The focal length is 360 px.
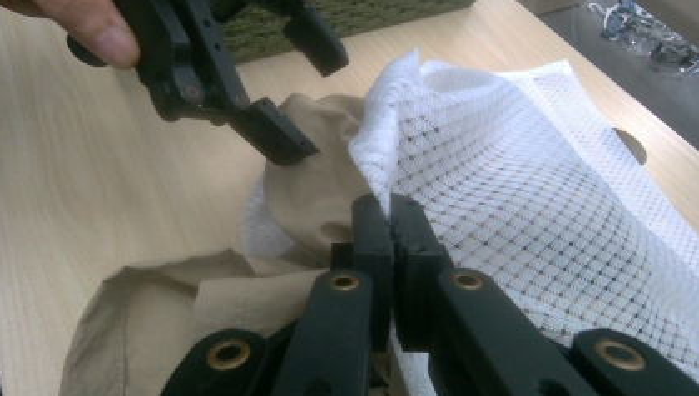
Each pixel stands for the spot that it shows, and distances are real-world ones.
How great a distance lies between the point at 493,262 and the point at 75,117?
12.46 inches

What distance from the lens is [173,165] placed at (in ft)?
0.885

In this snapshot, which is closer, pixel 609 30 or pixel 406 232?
pixel 406 232

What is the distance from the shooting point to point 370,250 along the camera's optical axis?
0.080m

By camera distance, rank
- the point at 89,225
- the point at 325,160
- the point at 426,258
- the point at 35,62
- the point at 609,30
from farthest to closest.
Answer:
the point at 609,30, the point at 35,62, the point at 89,225, the point at 325,160, the point at 426,258

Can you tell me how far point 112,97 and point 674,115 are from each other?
7.118ft

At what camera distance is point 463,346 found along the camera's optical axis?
0.058 m

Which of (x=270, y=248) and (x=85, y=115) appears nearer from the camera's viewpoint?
(x=270, y=248)

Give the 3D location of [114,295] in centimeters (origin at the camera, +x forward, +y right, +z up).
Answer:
(20.1, -13.2, -5.5)

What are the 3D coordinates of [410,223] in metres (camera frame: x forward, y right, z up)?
(0.092, 0.015, -0.007)

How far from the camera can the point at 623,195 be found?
12.77 inches

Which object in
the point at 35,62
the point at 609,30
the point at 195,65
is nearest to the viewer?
the point at 195,65

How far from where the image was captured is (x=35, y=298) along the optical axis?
0.695ft

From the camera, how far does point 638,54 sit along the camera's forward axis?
1.821m

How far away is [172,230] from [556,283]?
237 millimetres

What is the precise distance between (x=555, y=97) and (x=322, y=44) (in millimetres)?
274

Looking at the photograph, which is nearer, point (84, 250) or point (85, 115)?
point (84, 250)

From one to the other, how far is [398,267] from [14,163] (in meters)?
0.301

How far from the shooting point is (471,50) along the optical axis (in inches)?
15.71

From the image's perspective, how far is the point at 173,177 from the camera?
0.265 metres

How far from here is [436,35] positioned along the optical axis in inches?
15.95

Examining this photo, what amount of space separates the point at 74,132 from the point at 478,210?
294 mm

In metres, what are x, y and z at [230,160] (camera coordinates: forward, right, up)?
(0.279, -0.092, 0.029)
